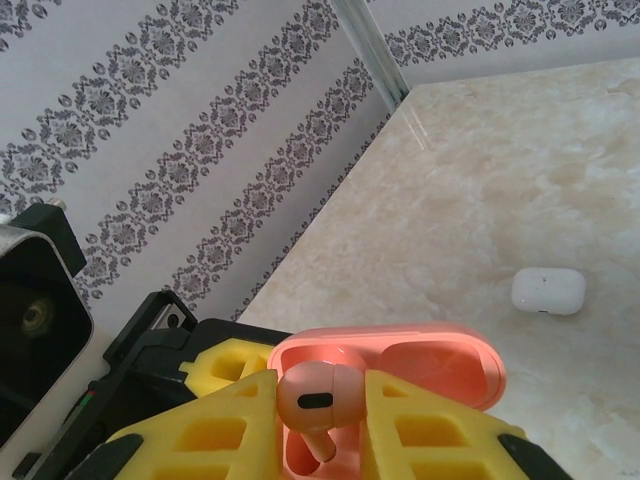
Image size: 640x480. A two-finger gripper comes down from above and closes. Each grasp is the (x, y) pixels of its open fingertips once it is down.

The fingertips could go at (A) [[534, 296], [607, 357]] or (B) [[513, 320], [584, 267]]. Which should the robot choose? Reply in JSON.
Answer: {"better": "B", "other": "finger_hits_object"}

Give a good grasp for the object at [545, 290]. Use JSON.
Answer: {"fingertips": [[543, 324], [553, 266]]}

